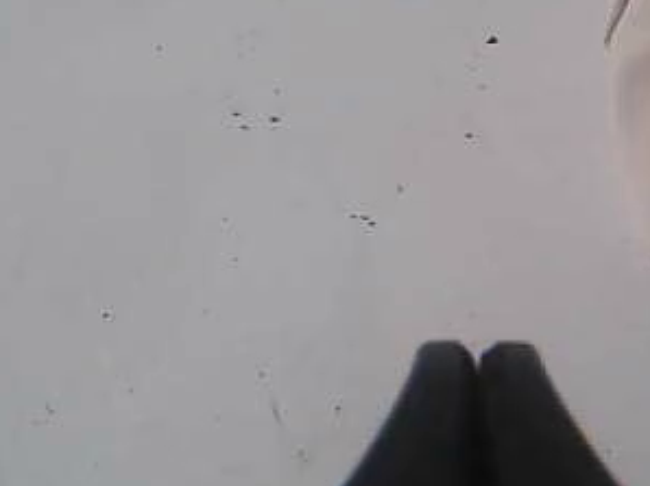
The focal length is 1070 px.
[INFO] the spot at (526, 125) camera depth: 0.341 m
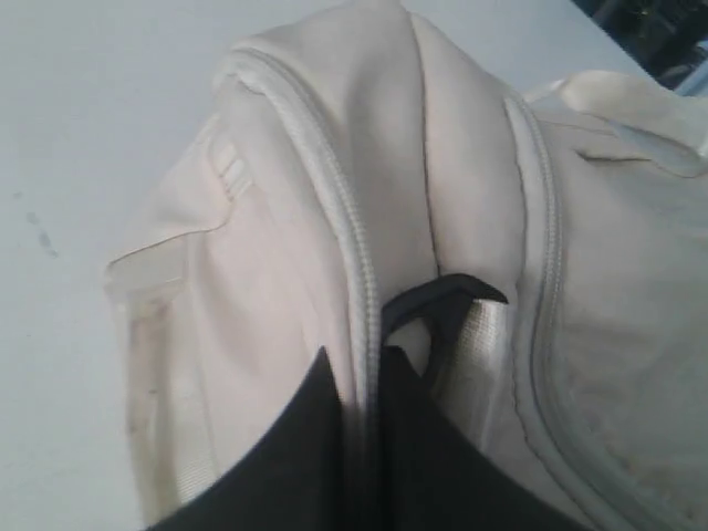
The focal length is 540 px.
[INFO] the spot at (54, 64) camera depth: 0.332 m
